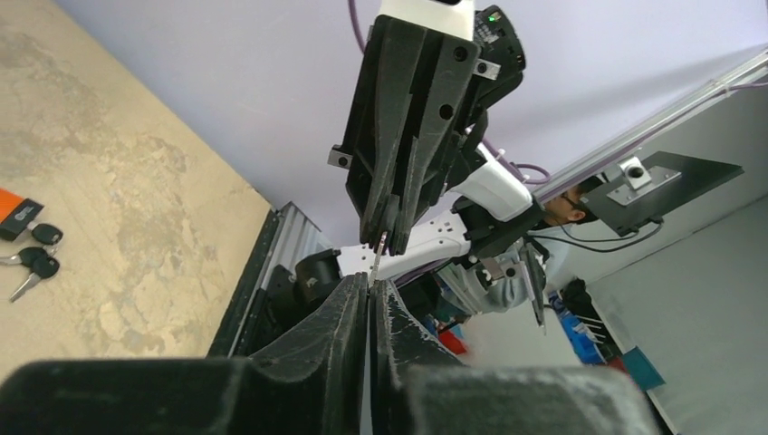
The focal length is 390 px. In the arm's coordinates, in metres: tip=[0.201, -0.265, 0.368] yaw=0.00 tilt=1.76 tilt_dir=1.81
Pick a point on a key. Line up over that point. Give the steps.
Key: pixel (43, 267)
Spot straight below the gripper: below the image
Gap right in the image ≈ -0.101 m
Gap up in the image ≈ 0.193 m
Image right, in the arm's axes = (cos(yaw), sin(yaw)) = (cos(0.00), sin(0.00)) = (1.000, 0.000)
Image up, in the arm's axes = (-sin(yaw), cos(yaw)) = (0.000, 1.000)
Move = gap right × image right + gap up × image up = -0.101 × (1.000, 0.000) + 0.193 × (0.000, 1.000) = (-0.101, 0.193) m
Target = tip + move = (0.201, -0.265) + (-0.101, 0.193) = (0.100, -0.072) m
Length of the move = √((-0.101)² + 0.193²) = 0.218 m
Lined up already (within 0.02 m)? 0.218 ≥ 0.02, so no
